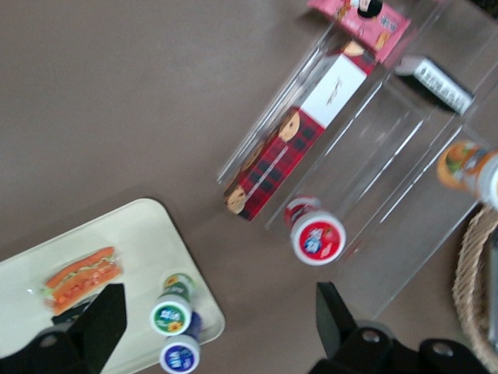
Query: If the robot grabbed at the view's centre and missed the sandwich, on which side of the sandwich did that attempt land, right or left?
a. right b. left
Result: a
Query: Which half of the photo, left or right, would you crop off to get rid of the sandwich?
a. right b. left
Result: b
